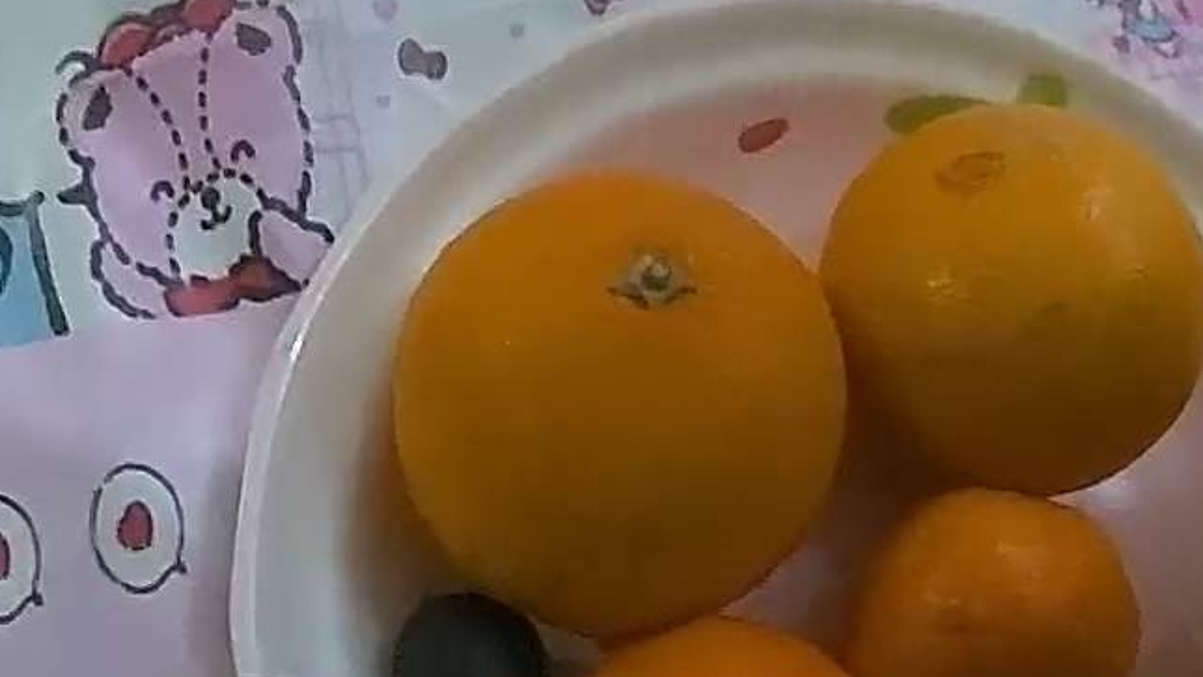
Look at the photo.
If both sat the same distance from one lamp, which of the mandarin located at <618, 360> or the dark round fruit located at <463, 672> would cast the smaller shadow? the dark round fruit
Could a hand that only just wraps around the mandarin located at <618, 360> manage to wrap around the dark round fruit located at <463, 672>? yes
